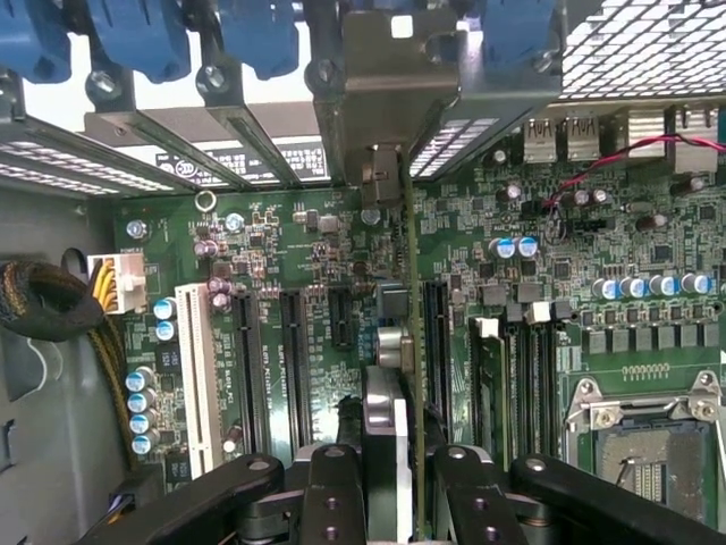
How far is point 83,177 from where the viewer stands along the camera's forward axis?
141mm

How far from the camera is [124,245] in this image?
7.48 inches

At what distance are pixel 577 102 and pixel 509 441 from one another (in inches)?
5.53

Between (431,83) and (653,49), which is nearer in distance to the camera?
(431,83)

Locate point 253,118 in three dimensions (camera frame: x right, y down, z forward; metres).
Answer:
(-0.023, -0.034, 0.094)

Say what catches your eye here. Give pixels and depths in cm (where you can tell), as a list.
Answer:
- green motherboard (284, 329): 19.3 cm
- gpu (410, 341)

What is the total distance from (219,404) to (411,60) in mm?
164

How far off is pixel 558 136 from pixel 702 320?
10.8 cm

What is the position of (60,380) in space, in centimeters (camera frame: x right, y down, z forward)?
(-11.0, 3.8, 16.2)

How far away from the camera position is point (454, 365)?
0.647 ft

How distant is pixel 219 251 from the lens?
0.192m

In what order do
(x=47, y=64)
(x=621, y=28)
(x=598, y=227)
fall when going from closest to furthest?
(x=47, y=64), (x=621, y=28), (x=598, y=227)

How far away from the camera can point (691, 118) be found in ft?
0.540

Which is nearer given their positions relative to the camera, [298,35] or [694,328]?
[298,35]

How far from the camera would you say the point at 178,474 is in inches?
7.60

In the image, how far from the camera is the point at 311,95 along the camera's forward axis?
87 mm

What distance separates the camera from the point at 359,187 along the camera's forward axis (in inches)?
7.38

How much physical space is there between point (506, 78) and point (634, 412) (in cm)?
18.0
